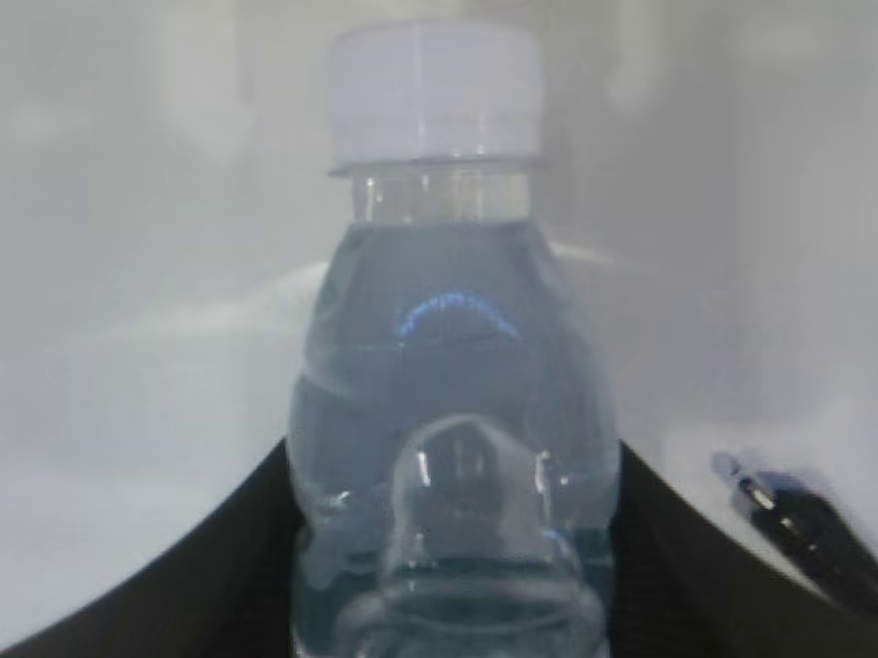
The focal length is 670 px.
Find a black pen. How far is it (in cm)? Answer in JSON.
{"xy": [793, 517], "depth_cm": 16.0}
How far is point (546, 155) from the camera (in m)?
0.162
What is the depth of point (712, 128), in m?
0.163
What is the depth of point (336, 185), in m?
0.162
